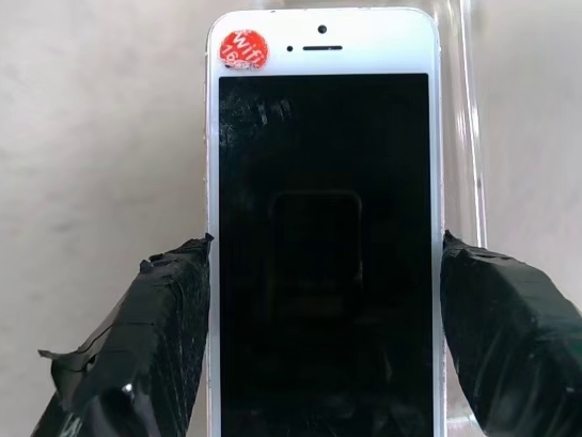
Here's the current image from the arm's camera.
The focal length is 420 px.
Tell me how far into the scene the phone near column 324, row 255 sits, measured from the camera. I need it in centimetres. 9 centimetres
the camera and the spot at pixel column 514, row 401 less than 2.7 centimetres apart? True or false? false
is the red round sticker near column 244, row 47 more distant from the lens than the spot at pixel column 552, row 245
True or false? false
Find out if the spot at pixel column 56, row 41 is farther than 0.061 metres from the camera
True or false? true
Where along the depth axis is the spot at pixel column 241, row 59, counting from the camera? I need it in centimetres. 10 centimetres
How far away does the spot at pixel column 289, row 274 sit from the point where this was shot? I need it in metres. 0.09 metres
